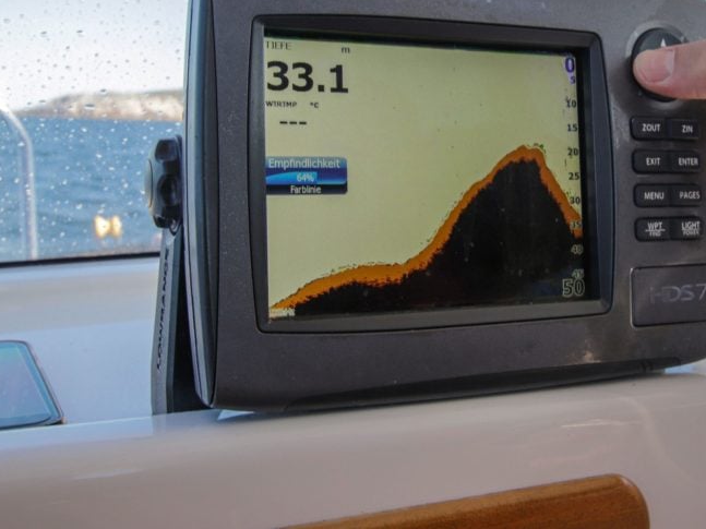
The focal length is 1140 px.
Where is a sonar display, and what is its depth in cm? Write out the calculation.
Location: (420, 177)
Opposite edges: (266, 164), (582, 191)
Size in pixels = sqrt((582 - 266)**2 + (191 - 164)**2) = 317 px
Actual size ~ 14.3 cm
Depth = focal length * actual size / size in pixels = 1140 * 14.3 / 317 = 51.4 cm
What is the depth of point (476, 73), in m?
0.539
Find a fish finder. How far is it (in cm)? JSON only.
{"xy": [429, 182], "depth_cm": 52.2}
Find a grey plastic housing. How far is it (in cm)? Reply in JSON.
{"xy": [459, 334], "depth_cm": 50.9}
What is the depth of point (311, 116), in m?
0.501
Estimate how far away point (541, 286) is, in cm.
53.8
